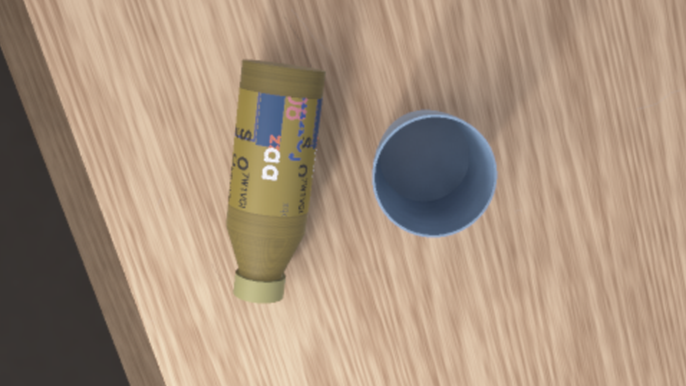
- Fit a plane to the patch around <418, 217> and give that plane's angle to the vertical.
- 3°
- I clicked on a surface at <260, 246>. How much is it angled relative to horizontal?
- 21°
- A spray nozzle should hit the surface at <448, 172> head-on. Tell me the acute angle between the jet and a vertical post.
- 0°
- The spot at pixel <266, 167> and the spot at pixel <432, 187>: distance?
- 10.5 cm
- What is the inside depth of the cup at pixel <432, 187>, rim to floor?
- 6.8 cm
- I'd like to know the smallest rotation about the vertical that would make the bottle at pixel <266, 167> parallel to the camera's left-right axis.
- 82°
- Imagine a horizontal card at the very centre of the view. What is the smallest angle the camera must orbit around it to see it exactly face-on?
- 11°
